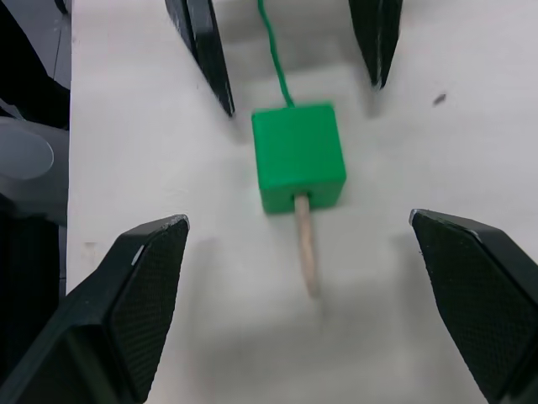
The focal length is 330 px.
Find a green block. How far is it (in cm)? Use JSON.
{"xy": [299, 160], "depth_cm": 10.4}
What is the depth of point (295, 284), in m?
0.113
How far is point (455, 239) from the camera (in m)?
0.079
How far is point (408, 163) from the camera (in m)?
0.126
